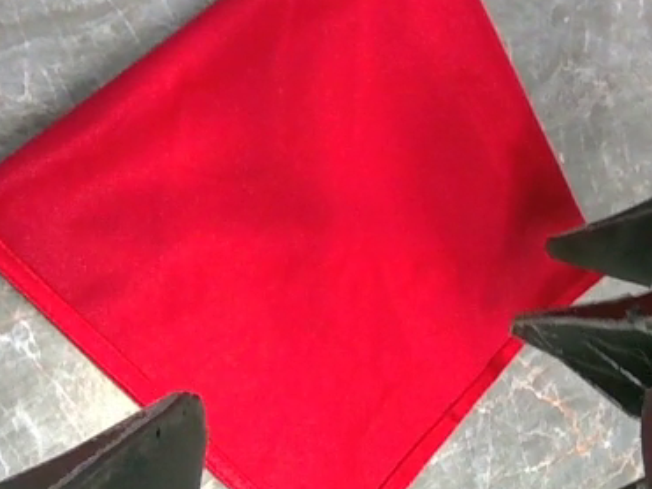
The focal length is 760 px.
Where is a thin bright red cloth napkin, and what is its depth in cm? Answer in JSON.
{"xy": [269, 226], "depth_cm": 31.5}
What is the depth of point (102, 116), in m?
0.265
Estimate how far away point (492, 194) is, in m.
0.392
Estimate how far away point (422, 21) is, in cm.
34.6
